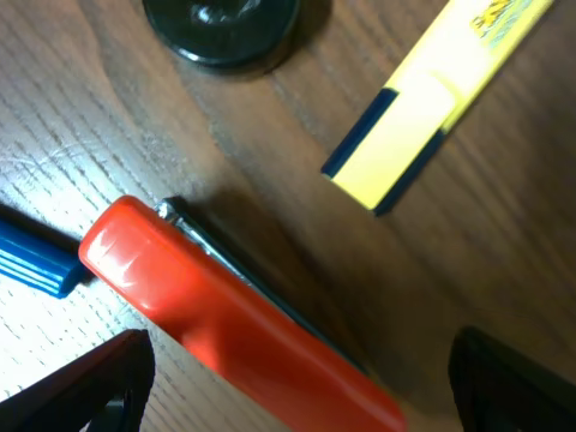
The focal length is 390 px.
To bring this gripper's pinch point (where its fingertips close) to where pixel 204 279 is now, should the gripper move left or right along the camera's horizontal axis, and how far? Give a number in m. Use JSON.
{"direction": "left", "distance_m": 0.023}

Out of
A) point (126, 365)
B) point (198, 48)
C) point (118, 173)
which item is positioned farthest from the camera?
point (118, 173)

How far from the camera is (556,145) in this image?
131 millimetres

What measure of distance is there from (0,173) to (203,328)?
9.3 cm

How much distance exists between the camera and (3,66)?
0.424 feet

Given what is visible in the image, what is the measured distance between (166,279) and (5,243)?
0.063 metres

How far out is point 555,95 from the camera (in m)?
0.129

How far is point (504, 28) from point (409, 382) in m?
0.120

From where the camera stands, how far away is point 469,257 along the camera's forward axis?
13.4 centimetres

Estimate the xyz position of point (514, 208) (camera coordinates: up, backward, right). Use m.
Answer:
(0.003, -0.133, 0.079)

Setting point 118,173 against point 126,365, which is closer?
point 126,365

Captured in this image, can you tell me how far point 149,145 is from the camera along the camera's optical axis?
5.17 inches

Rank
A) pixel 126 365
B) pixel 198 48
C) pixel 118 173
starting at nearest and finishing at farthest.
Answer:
pixel 126 365 → pixel 198 48 → pixel 118 173

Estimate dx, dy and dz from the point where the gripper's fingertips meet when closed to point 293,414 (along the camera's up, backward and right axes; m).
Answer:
(-0.019, -0.010, -0.001)

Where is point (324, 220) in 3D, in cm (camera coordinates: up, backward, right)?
(-0.1, -13.3, 1.3)

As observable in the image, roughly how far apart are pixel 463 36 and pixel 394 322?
9.5 cm

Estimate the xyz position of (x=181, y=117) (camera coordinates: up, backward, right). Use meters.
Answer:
(0.033, -0.130, -0.035)

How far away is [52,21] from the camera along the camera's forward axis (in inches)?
5.04

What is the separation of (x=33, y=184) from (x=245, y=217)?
0.238 ft

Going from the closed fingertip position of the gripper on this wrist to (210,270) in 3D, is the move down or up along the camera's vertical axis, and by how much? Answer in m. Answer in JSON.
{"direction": "up", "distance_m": 0.021}

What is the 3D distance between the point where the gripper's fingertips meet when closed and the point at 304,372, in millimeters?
10

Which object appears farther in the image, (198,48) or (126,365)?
(198,48)

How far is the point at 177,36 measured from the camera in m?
0.112

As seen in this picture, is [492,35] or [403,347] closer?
[492,35]

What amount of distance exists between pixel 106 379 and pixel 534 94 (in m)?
0.150

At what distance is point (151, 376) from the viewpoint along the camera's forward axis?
98 mm

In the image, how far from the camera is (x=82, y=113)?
0.131 meters
